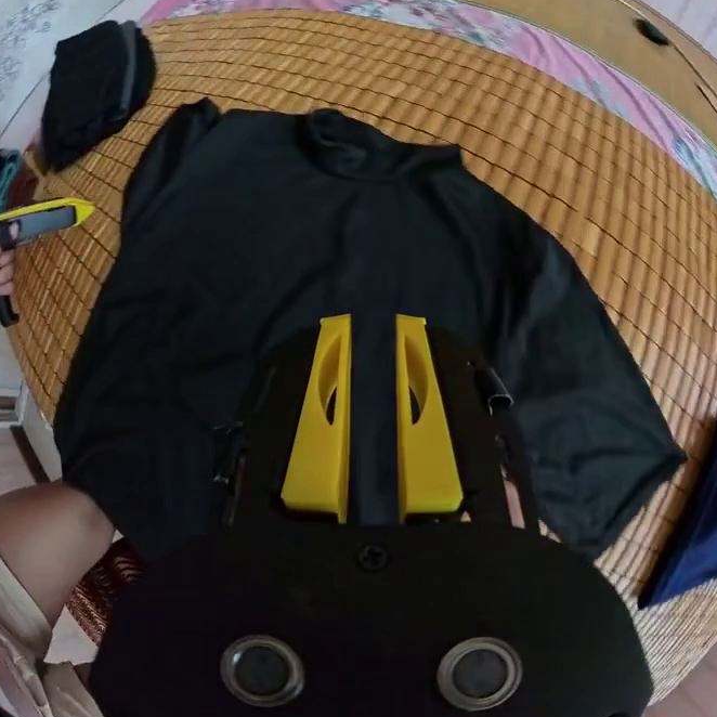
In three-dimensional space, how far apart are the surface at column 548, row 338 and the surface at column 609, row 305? around 11.1 cm
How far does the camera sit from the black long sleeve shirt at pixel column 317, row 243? around 33.6 cm
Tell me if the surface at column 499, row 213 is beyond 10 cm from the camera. yes
